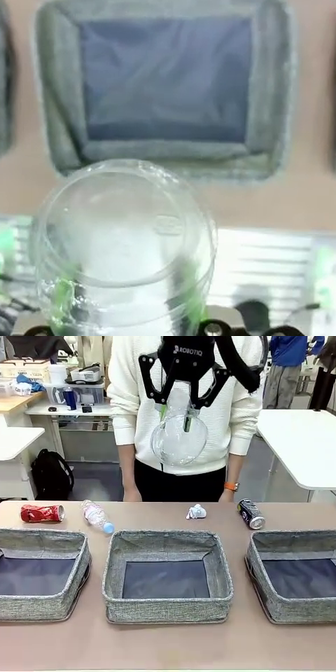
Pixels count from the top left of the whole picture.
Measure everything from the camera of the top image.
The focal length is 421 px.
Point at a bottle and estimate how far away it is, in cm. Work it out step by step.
Pixel: (123, 227)
Endpoints: (37, 279), (204, 307)
Apparent size = √((204 − 37)² + (307 − 279)²) = 169 px
True size ≈ 4.4 cm
Distance = focal length × true size ÷ apparent size = 421 × 4.4 ÷ 169 = 11.0 cm
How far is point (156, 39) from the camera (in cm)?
49.4
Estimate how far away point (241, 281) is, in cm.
78.2
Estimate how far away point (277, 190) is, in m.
0.55
